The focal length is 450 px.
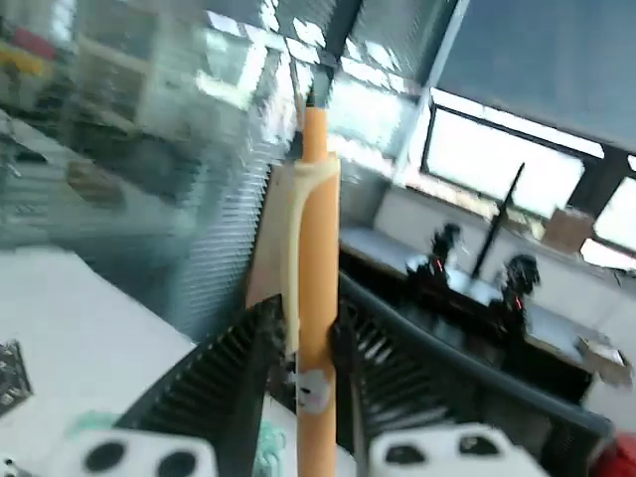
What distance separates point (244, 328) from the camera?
112mm

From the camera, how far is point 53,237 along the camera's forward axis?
80.0 cm

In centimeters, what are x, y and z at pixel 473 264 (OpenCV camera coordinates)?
(49.2, 8.7, 151.2)

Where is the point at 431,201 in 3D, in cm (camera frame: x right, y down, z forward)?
(45.8, -16.6, 196.9)

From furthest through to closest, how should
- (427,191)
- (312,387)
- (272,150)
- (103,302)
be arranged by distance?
(427,191) → (272,150) → (103,302) → (312,387)

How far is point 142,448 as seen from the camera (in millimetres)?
71

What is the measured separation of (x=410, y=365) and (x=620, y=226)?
6.815 ft

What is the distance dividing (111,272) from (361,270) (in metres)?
0.926

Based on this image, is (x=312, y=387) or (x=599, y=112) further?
(x=599, y=112)

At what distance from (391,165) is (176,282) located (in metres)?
1.149

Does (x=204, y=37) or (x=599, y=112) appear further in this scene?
(x=599, y=112)

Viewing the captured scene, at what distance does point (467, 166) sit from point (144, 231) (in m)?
1.474

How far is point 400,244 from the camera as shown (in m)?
1.968

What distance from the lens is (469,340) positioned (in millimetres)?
1401

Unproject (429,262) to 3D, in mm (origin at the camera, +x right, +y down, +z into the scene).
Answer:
(291, 68, 1274)

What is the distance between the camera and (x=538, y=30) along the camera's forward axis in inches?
68.34

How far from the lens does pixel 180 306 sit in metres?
1.165

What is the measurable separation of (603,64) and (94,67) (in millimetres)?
1733

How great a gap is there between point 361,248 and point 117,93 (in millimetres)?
1045

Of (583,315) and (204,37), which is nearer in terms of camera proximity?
(204,37)

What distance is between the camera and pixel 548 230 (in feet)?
6.161

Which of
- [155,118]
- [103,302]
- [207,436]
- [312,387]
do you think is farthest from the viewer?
[155,118]

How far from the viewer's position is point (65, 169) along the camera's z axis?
2.527ft
